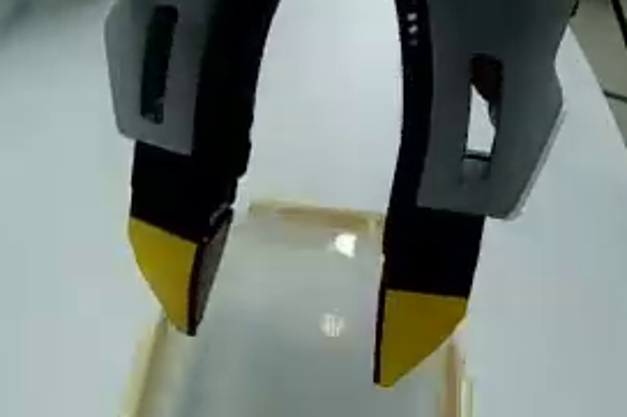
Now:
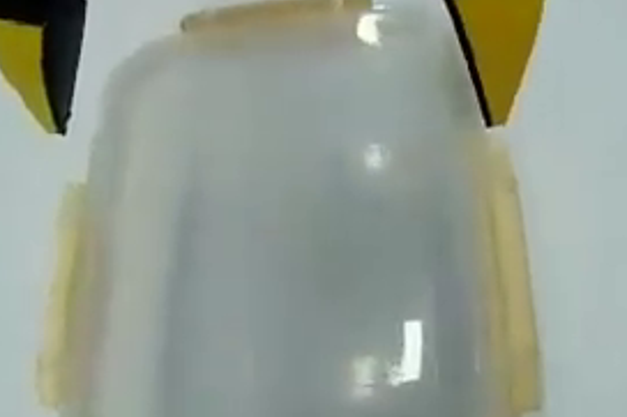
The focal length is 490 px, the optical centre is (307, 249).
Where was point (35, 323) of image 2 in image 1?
[57, 398]
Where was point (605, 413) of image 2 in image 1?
out of view
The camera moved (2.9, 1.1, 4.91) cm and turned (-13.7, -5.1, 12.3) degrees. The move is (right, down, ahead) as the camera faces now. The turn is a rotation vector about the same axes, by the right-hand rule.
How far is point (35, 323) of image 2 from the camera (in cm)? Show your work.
Match in image 1: (57, 398)
Lens distortion: too large to triangulate
Estimated depth: about 19.8 cm
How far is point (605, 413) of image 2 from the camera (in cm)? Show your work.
Match in image 1: out of view, so can't triangulate
Estimated depth: about 14.8 cm
